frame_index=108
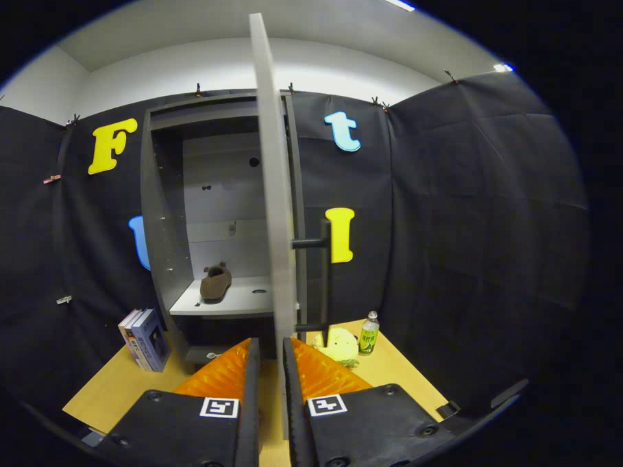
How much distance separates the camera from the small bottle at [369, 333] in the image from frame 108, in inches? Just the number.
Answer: 26.1
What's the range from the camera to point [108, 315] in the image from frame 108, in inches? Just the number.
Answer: 26.1
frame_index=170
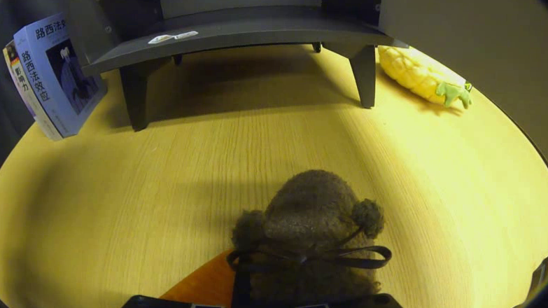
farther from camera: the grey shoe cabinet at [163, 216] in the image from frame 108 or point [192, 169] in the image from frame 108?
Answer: point [192, 169] in the image from frame 108
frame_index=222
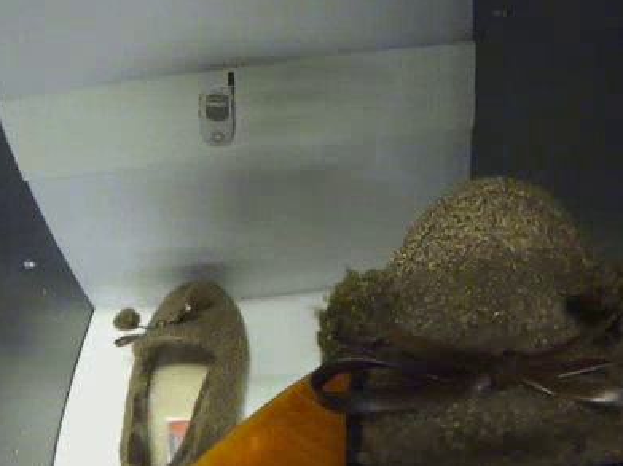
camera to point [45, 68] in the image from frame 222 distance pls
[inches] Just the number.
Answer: 12.0
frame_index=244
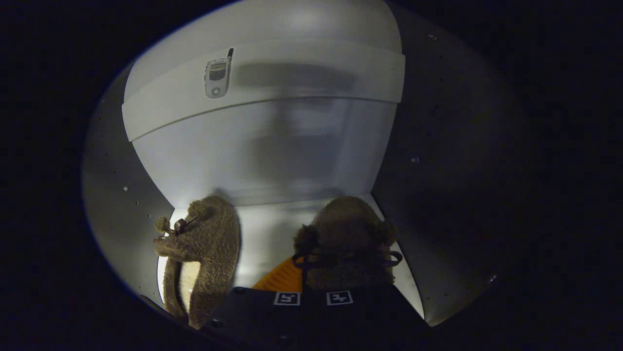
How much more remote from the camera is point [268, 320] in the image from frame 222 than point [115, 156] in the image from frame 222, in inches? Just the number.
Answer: 2.9
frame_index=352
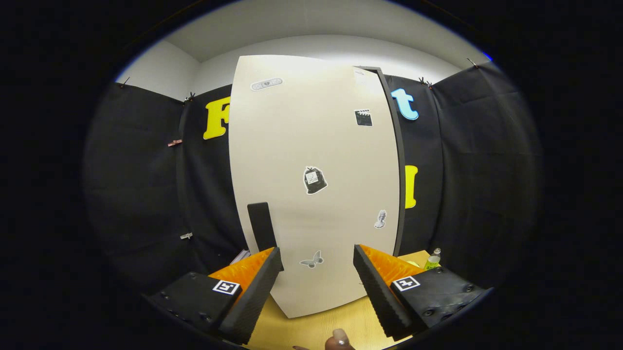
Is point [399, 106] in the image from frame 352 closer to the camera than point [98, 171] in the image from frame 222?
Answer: No
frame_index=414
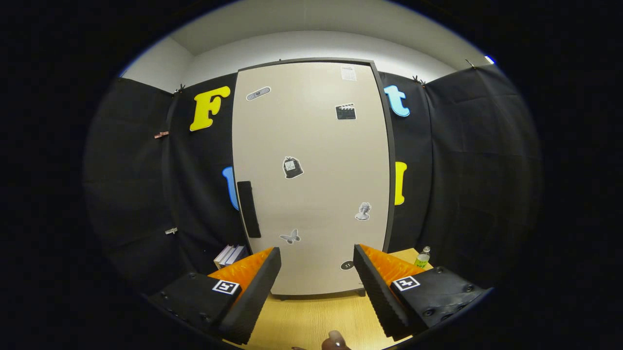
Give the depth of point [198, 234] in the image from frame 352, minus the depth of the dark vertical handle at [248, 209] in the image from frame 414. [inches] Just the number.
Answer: 16.0
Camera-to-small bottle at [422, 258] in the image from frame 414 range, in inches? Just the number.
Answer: 18.3
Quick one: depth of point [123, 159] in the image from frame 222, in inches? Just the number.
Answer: 13.9
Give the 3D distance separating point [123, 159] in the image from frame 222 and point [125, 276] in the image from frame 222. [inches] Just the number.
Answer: 5.2
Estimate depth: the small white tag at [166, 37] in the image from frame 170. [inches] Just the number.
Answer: 8.2
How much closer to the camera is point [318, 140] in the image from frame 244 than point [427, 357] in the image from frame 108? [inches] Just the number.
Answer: 27.6
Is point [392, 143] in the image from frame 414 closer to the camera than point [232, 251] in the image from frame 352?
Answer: Yes
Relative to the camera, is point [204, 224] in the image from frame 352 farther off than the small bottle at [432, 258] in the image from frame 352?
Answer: Yes
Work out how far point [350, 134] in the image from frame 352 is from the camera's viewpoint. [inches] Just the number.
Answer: 12.2
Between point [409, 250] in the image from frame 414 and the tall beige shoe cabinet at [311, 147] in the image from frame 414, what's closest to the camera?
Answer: tall beige shoe cabinet at [311, 147] in the image from frame 414
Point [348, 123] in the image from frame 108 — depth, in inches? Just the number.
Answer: 38.7
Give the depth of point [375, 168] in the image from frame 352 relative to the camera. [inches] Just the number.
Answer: 12.8
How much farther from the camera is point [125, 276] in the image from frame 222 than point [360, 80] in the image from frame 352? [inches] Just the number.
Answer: 5.2
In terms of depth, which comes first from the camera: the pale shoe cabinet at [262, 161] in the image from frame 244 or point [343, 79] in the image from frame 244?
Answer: point [343, 79] in the image from frame 244
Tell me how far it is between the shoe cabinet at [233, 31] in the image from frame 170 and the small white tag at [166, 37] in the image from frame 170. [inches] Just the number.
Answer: 3.2
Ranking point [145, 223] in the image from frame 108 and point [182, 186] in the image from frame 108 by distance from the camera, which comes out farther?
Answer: point [182, 186] in the image from frame 108
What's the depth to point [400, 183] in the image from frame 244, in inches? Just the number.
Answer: 5.9
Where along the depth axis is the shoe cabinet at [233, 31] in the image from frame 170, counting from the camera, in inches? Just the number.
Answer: 7.9
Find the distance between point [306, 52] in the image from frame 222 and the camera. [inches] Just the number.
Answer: 12.1
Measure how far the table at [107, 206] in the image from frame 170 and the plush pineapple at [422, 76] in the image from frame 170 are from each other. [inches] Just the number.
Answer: 18.7
